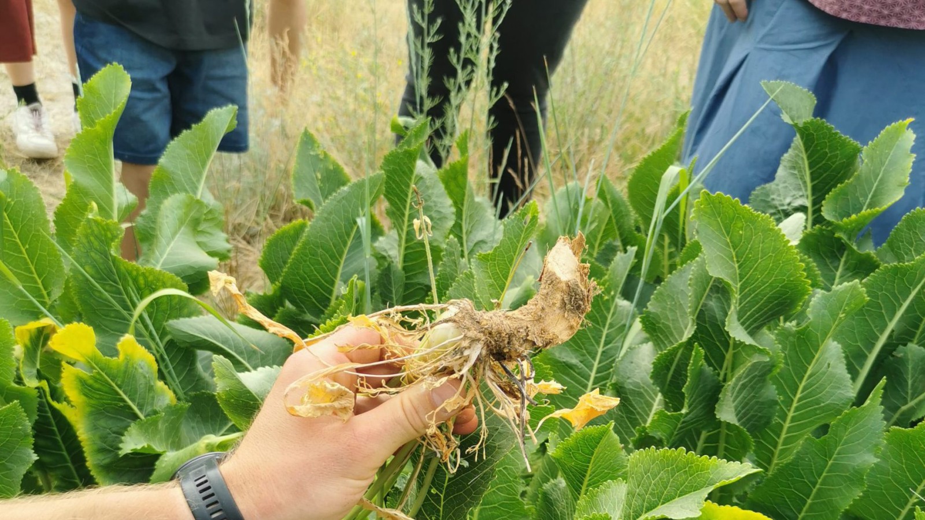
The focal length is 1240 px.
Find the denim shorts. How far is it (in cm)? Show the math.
Pixel: (163, 87)
Endpoints: (78, 52), (246, 122)
Span in the image = √((246 − 78)² + (122 − 52)²) = 182 px
Actual span ≈ 37.8 cm
Distance from the camera = focal length × actual span / span in the image = 1240 × 37.8 / 182 = 257.5 cm
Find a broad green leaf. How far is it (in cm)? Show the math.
Pixel: (810, 375)
Endpoints: (773, 470), (849, 283)
Span in the image = √((849 − 773)² + (470 − 283)²) = 202 px
Actual span ≈ 22.6 cm
Distance from the camera = focal length × actual span / span in the image = 1240 × 22.6 / 202 = 138.7 cm
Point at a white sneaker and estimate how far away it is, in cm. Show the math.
Pixel: (33, 132)
Endpoints: (23, 106), (44, 158)
Span in the image = √((44 − 23)² + (158 − 106)²) = 56 px
Actual span ≈ 16.7 cm
Distance from the camera = focal length × actual span / span in the image = 1240 × 16.7 / 56 = 369.8 cm
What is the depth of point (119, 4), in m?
2.43
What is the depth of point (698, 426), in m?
1.42
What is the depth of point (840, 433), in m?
1.34
